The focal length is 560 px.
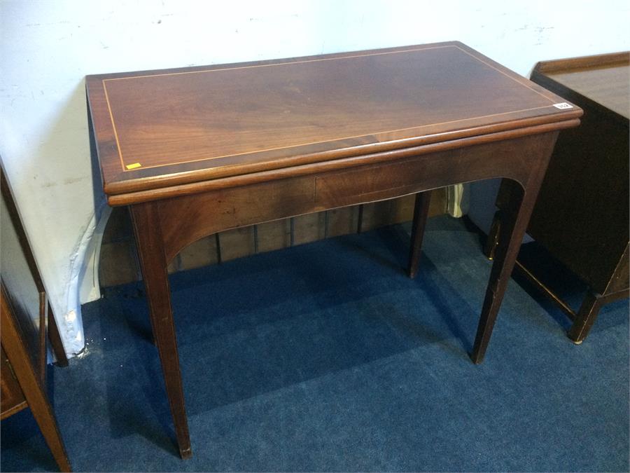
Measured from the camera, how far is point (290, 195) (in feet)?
3.41

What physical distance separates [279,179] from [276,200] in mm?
45

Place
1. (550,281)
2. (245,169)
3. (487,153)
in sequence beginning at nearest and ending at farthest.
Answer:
(245,169) → (487,153) → (550,281)

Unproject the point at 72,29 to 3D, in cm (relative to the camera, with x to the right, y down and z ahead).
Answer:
(-54, -46, 124)

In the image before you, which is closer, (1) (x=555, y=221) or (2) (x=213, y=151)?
(2) (x=213, y=151)

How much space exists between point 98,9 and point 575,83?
4.32 ft

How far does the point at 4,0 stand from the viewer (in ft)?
3.80

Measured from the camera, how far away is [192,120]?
111cm

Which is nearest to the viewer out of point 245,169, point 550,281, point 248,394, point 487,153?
point 245,169

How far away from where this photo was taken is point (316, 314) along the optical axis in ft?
5.72

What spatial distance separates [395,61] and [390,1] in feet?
0.62

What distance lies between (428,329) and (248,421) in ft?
2.03

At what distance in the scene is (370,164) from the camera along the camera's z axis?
1.07 metres

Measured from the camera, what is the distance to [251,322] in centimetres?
171

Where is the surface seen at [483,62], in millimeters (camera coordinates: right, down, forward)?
(435, -450, 1450)

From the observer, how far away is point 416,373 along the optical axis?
158cm

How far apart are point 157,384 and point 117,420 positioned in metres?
0.14

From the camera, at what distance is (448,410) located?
149 centimetres

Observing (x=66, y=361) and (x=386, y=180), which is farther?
(x=66, y=361)

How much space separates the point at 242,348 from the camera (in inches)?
64.0

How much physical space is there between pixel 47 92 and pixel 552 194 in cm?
141

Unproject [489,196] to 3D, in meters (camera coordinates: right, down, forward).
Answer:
(0.65, -0.15, 2.08)

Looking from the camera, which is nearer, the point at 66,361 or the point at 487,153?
the point at 487,153
